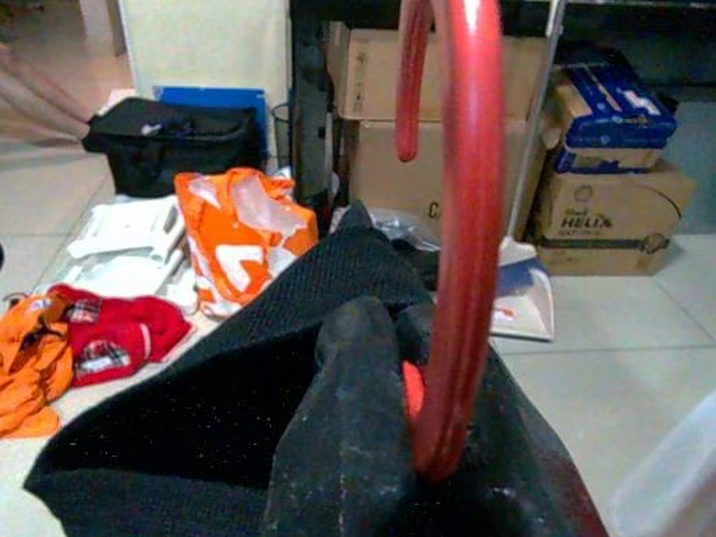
In terms of distance to the camera, which is greater: the red hook seen at (454,185) or the spot at (217,290)?
Probably the spot at (217,290).
Which is further into the scene, the spot at (265,130) or the spot at (651,234)?
It's the spot at (265,130).
How far does the spot at (351,143) lie from the point of view of this shot?
It's 47.6 inches away.
please estimate depth for the spot at (203,287)
Maybe 44.0 inches.
Could you estimate how far the spot at (575,163) is from the camera?
46.3 inches, roughly.
From this vantage point, how far off is the spot at (647,235)?
Roughly 49.0 inches.
